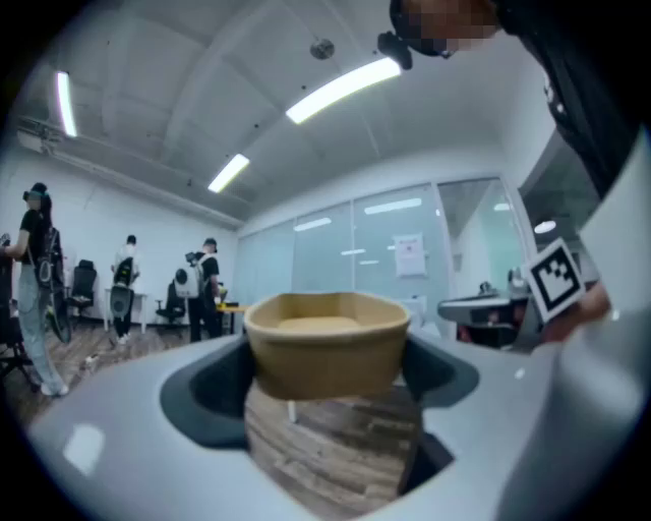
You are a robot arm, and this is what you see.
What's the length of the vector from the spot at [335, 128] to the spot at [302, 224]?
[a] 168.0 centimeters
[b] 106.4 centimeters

[a]

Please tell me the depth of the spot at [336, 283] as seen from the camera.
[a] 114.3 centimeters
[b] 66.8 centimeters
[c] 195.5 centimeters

[c]

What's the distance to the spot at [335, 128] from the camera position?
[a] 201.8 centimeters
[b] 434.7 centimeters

[a]

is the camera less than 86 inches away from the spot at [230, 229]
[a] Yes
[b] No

[b]

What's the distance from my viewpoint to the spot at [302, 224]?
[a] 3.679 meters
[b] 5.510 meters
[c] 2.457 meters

[c]

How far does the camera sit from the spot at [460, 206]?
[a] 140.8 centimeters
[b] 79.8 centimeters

[a]

